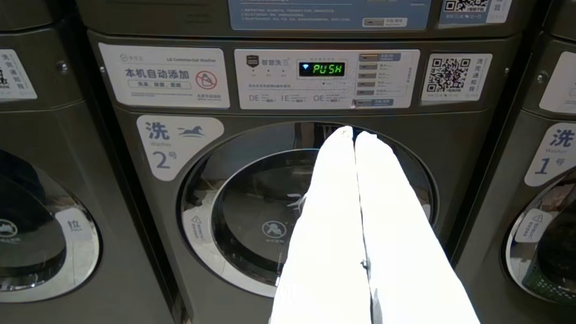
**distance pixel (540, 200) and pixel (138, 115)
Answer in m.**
Approximately 0.772 m

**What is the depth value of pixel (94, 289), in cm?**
Approximately 105.6 cm

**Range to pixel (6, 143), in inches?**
Approximately 30.0 in

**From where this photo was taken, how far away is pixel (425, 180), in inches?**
Approximately 31.6 in

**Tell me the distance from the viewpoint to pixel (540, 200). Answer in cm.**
Approximately 79.1 cm

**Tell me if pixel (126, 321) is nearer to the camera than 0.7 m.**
No

